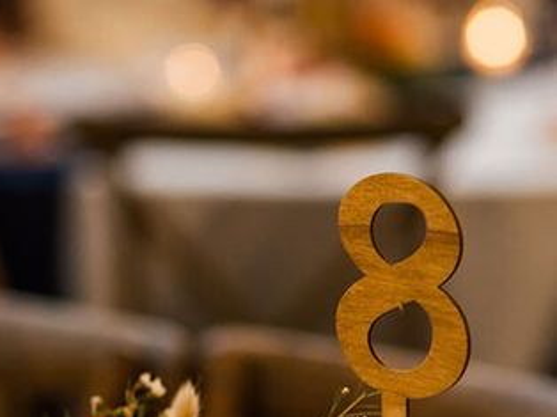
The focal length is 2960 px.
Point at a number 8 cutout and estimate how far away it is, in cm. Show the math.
Location: (401, 286)
Opposite edges: (389, 174), (415, 396)
Span in the image = √((415 - 389)² + (396 - 174)²) = 224 px
Physical span ≈ 9.6 cm
Distance = focal length × physical span / span in the image = 2960 × 9.6 / 224 = 126.9 cm
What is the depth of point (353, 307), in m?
1.29
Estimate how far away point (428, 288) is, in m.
1.27
